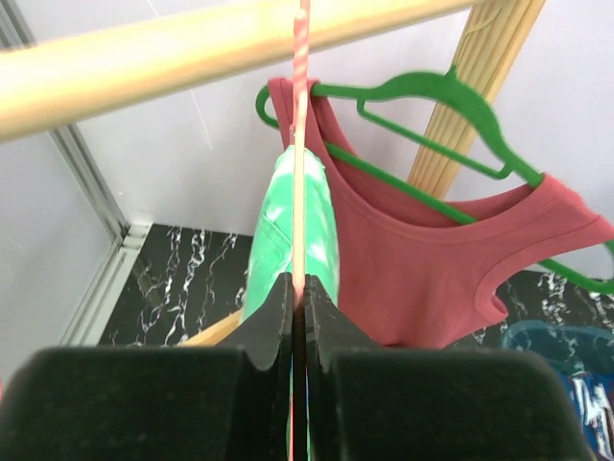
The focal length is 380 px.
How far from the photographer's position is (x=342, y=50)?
1.508ft

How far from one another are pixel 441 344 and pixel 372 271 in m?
0.134

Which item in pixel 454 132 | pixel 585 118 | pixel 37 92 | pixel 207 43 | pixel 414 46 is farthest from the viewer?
pixel 585 118

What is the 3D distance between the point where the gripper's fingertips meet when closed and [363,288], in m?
0.400

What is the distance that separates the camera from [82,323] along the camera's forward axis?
67.4 cm

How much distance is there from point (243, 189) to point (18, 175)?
0.335 meters

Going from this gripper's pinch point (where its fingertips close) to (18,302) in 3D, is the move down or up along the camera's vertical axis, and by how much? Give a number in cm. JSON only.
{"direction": "down", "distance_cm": 8.3}

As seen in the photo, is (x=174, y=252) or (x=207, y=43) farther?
(x=174, y=252)

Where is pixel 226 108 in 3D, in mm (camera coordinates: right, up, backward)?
(-120, 185, -547)

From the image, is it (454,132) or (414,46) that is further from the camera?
(414,46)

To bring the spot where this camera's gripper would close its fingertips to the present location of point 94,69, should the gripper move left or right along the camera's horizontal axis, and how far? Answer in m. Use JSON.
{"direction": "left", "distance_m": 0.078}

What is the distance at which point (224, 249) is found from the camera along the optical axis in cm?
77.5

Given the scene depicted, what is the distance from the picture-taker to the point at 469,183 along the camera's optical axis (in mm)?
623

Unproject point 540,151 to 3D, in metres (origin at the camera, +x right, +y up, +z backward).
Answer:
(0.348, 0.124, -0.555)

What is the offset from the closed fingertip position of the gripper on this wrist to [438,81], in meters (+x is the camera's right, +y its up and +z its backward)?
(0.107, 0.142, -0.150)

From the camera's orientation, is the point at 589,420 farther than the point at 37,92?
Yes

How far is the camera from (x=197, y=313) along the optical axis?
68.4 cm

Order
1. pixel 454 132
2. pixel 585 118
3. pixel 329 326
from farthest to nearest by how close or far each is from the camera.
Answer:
pixel 585 118
pixel 454 132
pixel 329 326

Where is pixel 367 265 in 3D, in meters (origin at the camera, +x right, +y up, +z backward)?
(0.079, -0.042, -0.497)

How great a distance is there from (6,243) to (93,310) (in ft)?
0.689

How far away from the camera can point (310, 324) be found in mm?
92

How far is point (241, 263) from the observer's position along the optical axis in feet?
2.480

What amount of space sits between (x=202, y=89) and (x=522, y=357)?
1.851 ft

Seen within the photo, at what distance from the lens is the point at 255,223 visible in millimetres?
766

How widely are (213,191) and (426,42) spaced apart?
17.19 inches

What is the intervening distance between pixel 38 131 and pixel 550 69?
1.768 feet

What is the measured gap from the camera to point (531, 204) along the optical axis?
0.313m
